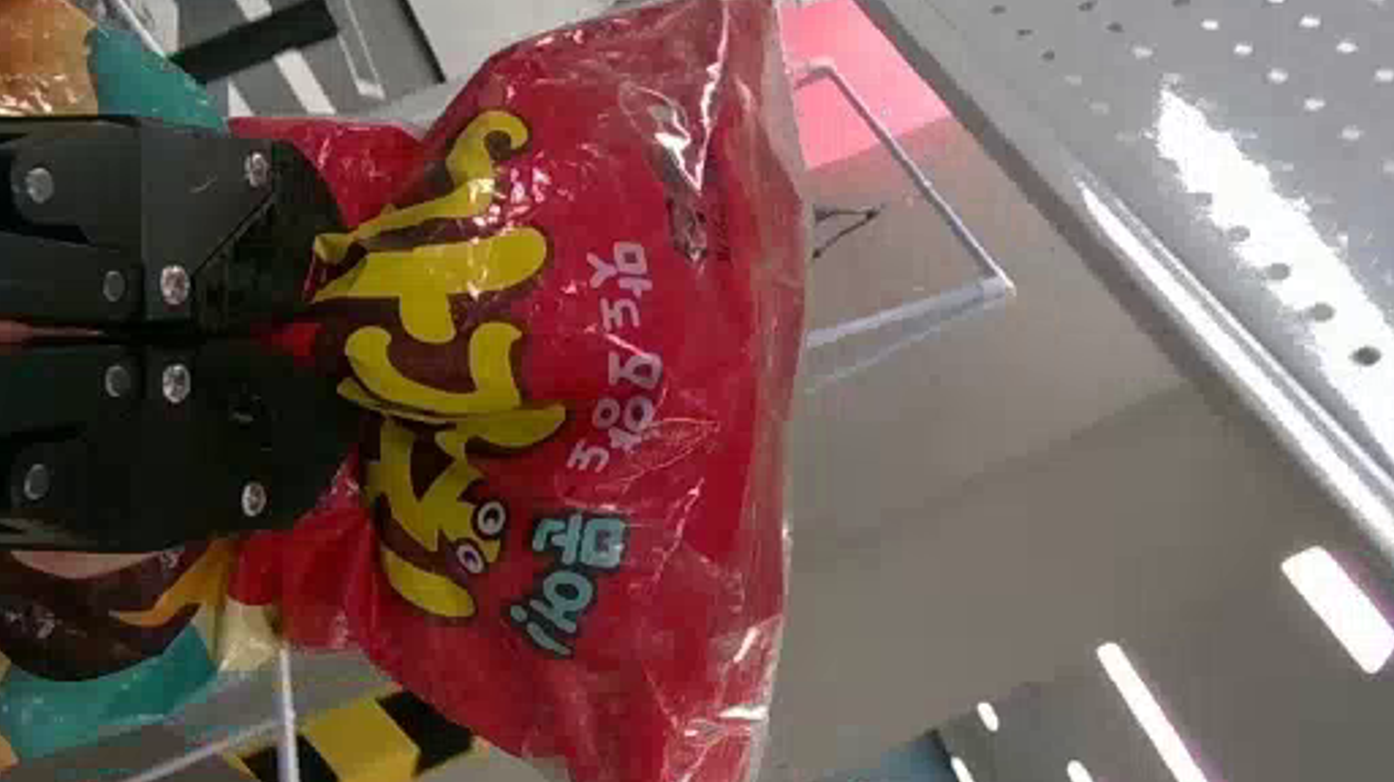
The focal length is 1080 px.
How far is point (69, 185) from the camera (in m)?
0.115
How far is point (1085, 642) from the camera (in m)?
1.908
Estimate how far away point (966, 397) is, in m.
1.475
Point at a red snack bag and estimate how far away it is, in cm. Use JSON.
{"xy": [563, 319], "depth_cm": 16.4}
